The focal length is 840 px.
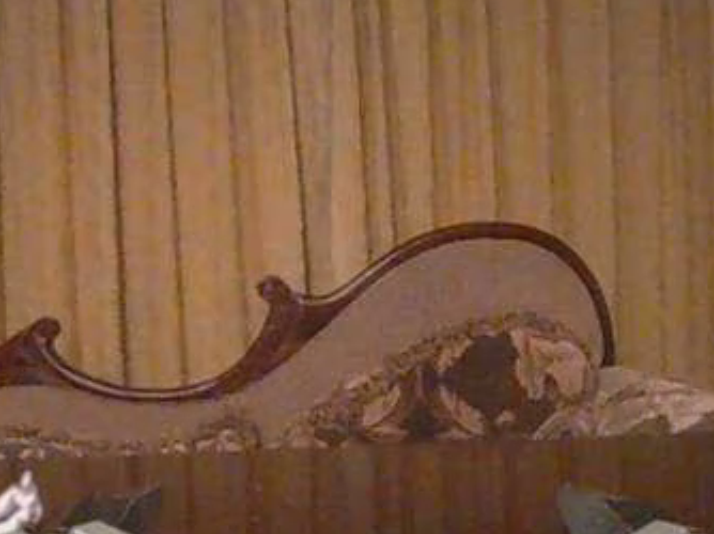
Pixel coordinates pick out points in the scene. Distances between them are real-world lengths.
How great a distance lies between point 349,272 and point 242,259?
0.33 meters

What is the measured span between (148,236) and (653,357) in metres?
1.60

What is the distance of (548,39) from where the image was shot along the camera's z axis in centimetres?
258.7

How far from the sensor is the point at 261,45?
8.285 feet

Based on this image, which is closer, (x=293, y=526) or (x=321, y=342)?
(x=293, y=526)

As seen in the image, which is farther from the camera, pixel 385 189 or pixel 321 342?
pixel 385 189

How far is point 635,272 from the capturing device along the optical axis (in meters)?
2.60

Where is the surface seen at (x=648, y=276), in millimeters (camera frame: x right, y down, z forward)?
(893, 32, 2601)

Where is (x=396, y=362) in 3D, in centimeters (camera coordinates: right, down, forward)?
(8.3, 20.5, 178.5)

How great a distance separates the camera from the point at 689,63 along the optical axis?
2600 millimetres

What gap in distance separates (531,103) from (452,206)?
1.296 ft

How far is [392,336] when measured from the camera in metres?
1.93

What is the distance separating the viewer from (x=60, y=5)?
2508 mm

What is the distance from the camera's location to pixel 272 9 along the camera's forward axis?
99.56 inches

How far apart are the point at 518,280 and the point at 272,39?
1095 millimetres

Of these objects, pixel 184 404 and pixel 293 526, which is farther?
pixel 184 404

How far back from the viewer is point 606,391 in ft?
5.71
